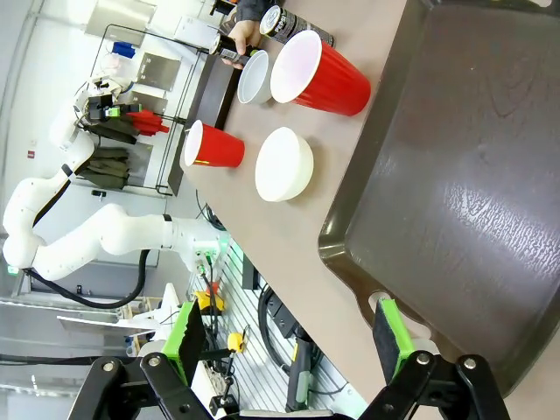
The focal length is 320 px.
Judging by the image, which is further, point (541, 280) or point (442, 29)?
point (442, 29)

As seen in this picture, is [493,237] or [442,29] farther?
[442,29]

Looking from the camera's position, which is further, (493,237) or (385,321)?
(493,237)

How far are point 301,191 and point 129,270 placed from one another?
4458mm

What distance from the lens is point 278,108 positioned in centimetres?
56.9

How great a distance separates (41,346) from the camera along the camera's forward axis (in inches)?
98.99

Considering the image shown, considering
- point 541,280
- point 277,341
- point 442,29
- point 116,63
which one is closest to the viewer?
point 541,280

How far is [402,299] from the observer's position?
316mm

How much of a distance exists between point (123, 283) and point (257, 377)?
418.7 centimetres

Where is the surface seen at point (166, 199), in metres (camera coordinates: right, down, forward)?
(-1.591, -0.242, 4.102)

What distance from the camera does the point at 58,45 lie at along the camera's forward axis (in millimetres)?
2686

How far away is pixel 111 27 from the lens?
9.460 ft

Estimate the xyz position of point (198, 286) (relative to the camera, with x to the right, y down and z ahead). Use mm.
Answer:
(-296, 239, 1050)

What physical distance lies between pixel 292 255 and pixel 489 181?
30.7 cm

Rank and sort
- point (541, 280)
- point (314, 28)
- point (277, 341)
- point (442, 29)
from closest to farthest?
point (541, 280) < point (442, 29) < point (314, 28) < point (277, 341)

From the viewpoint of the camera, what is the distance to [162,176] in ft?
12.752

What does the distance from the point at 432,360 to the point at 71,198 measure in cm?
444.9

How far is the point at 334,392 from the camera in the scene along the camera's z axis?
55.6 cm

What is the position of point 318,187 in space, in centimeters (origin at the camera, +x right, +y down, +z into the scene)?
(5.0, -4.2, 45.3)

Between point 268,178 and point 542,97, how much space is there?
1.243ft

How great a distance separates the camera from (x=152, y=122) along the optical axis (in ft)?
11.364

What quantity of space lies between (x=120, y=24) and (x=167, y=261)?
3008mm

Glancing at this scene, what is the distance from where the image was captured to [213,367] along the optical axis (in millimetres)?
920
